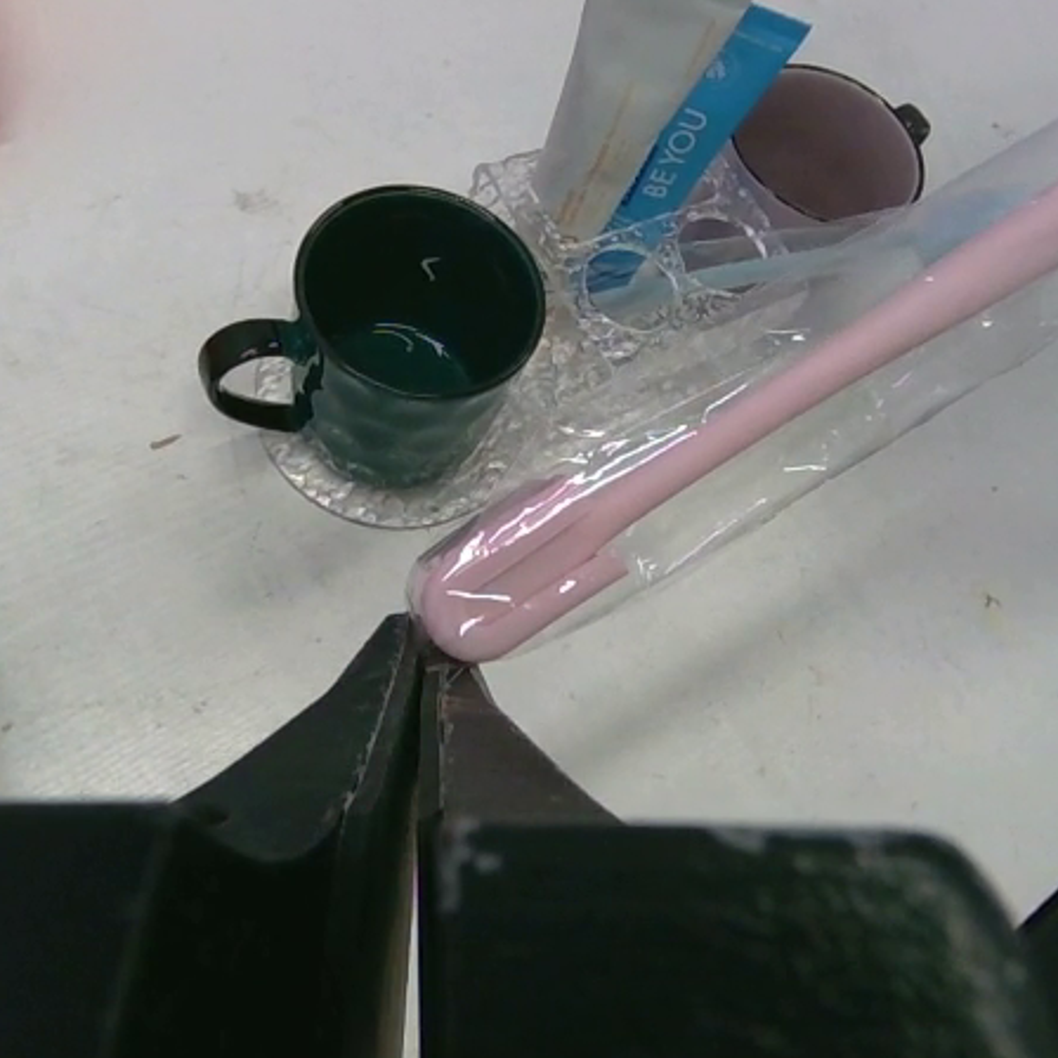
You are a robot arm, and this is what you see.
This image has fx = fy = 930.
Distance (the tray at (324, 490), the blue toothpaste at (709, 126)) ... 20 cm
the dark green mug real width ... 8 cm
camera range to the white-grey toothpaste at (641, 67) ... 30 cm
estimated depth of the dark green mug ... 39 cm
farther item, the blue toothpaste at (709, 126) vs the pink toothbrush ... The blue toothpaste
